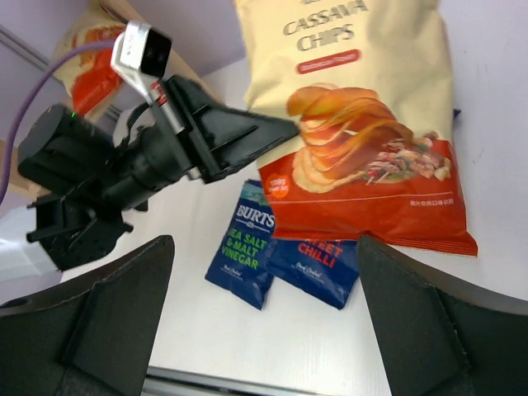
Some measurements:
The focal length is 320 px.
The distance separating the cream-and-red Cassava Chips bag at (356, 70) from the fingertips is 19.1 centimeters.
